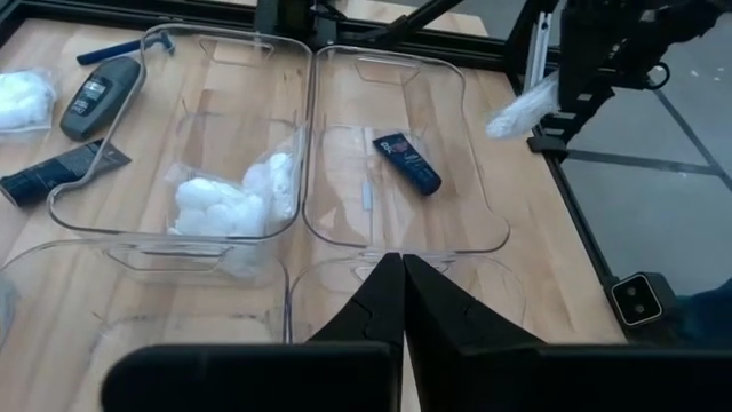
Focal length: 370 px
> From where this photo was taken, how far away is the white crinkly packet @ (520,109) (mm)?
~327 millimeters
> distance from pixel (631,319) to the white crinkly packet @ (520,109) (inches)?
~10 inches
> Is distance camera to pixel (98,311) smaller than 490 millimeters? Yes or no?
Yes
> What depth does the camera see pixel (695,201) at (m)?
~1.80 meters
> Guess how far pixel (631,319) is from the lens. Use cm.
~38 centimeters
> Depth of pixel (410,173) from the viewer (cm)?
~44 centimeters
